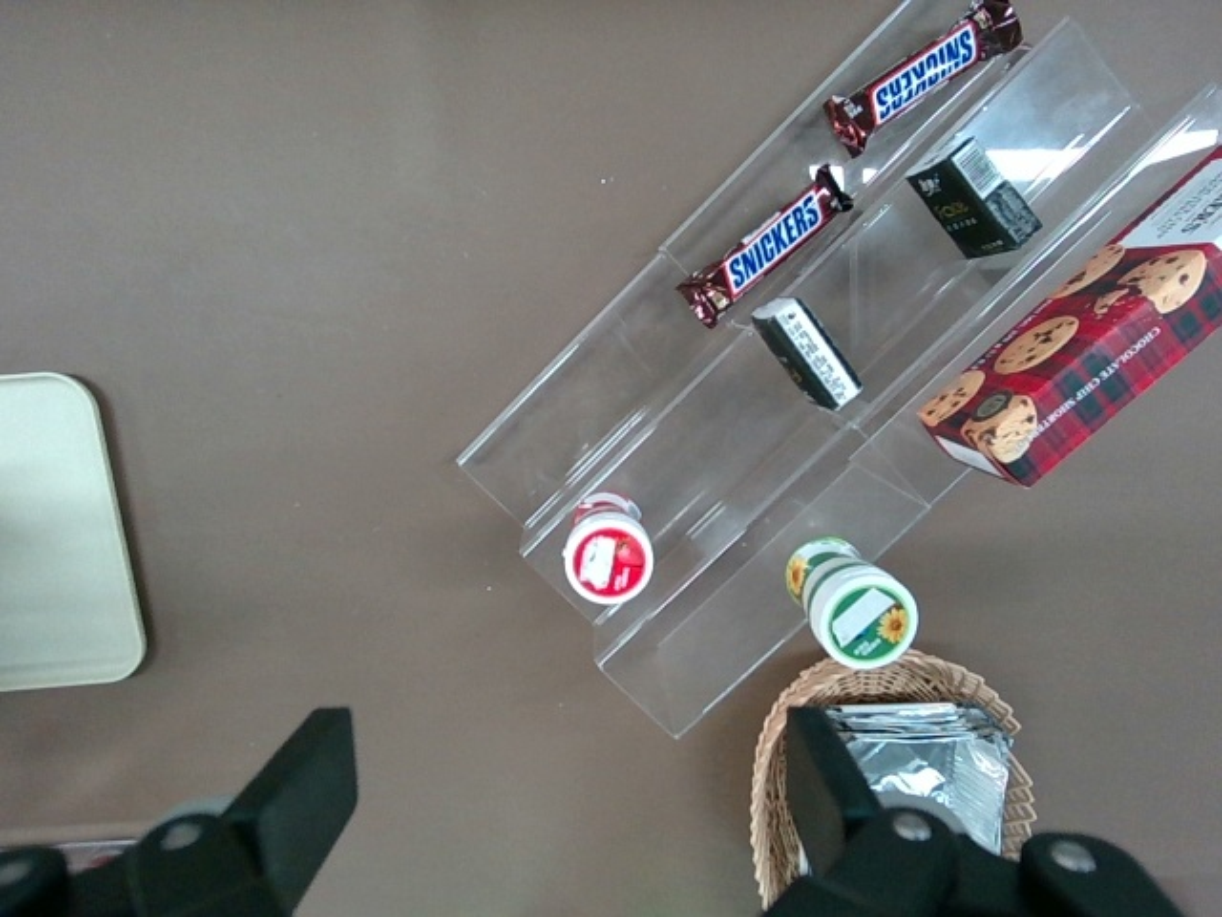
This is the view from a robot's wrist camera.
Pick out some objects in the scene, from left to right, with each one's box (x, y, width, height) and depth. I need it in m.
clear plastic organizer: [458, 0, 567, 523]; 0.592 m
clear plastic organizer: [519, 23, 703, 713]; 0.609 m
white green lidded container: [563, 493, 92, 113]; 0.414 m
chocolate candy bar: [678, 166, 174, 163]; 0.505 m
wicker basket: [750, 650, 287, 257]; 0.617 m
chocolate candy bar: [752, 298, 109, 113]; 0.434 m
white green lidded container: [787, 537, 131, 132]; 0.384 m
silver foil package: [827, 703, 185, 151]; 0.577 m
small black box: [907, 139, 136, 119]; 0.448 m

